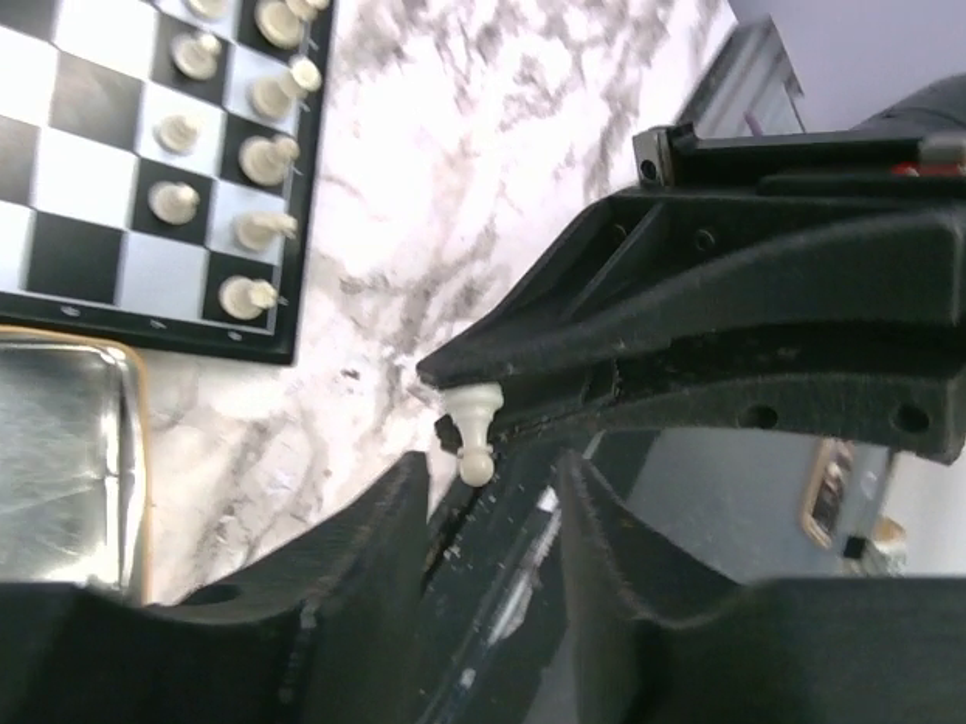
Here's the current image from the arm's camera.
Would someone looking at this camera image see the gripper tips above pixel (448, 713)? Yes.
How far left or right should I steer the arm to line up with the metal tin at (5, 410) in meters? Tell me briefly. That's 0.191 m left.
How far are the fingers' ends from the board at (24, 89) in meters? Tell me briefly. 0.239 m away.
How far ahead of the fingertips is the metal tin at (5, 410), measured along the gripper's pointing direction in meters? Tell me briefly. The metal tin at (5, 410) is 0.074 m ahead.
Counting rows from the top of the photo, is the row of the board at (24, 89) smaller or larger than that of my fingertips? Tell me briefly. The row number is smaller for the board at (24, 89).
